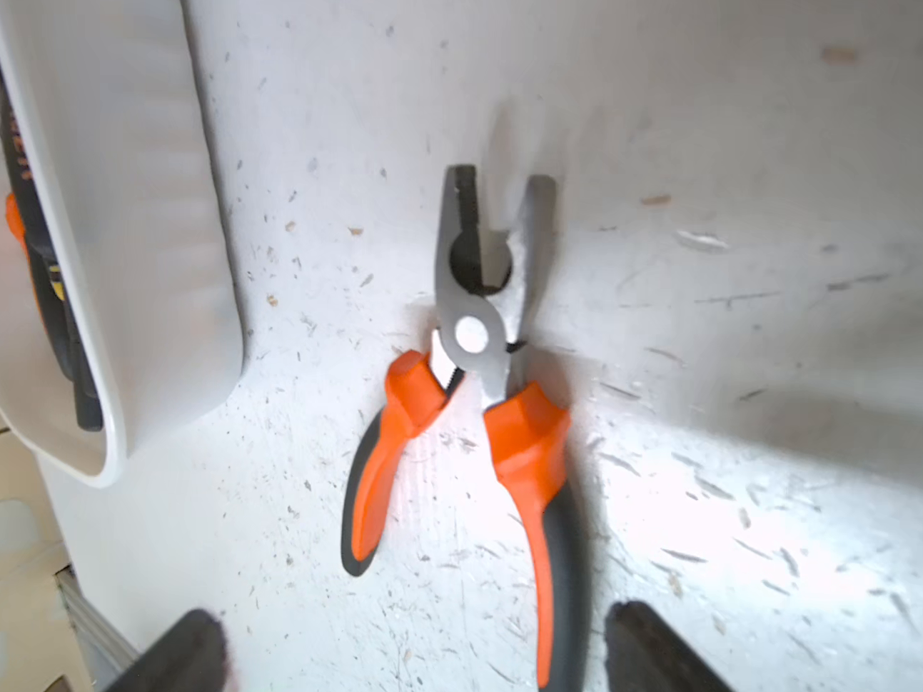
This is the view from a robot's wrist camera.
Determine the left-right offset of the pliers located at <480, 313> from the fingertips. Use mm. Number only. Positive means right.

18

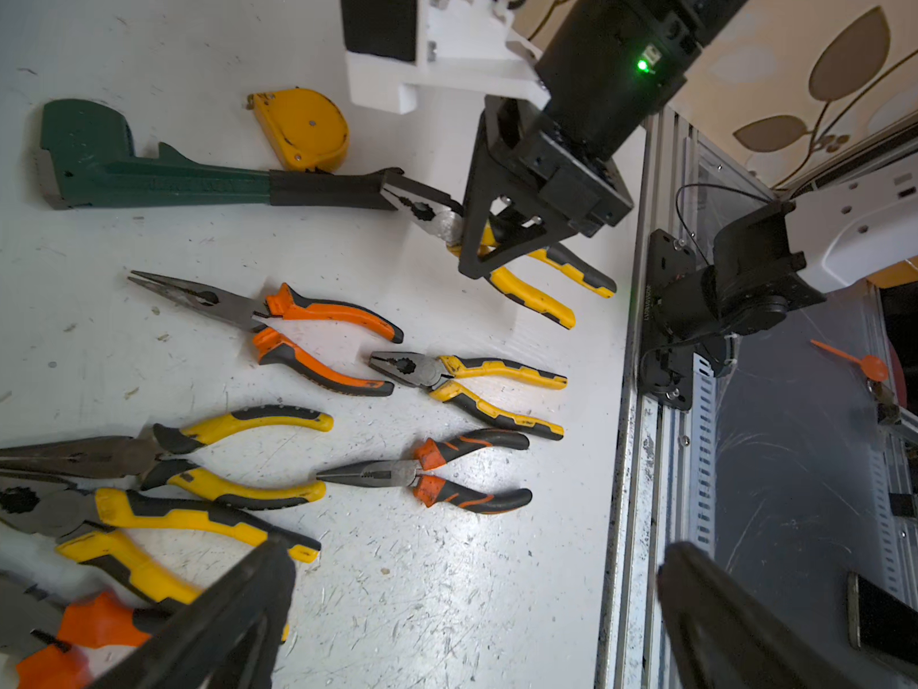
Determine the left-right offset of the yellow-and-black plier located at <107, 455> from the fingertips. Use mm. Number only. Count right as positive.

-199

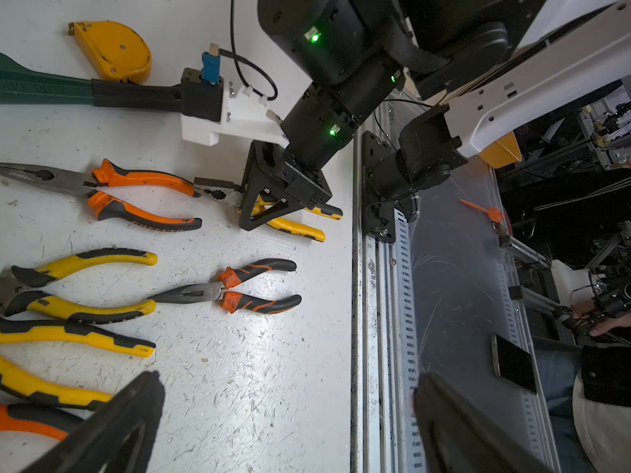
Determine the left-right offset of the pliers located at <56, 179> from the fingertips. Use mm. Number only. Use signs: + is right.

-192

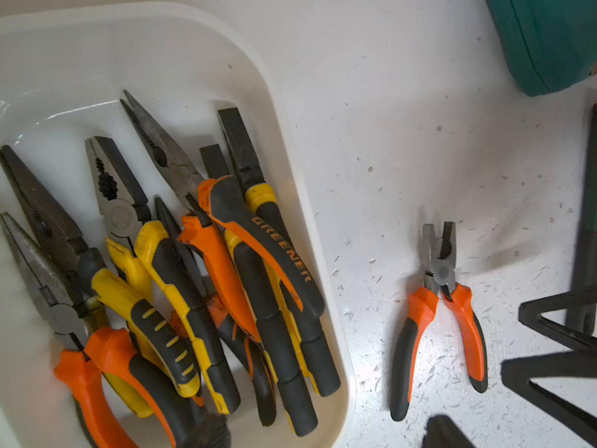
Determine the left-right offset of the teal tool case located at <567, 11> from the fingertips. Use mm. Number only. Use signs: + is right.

172

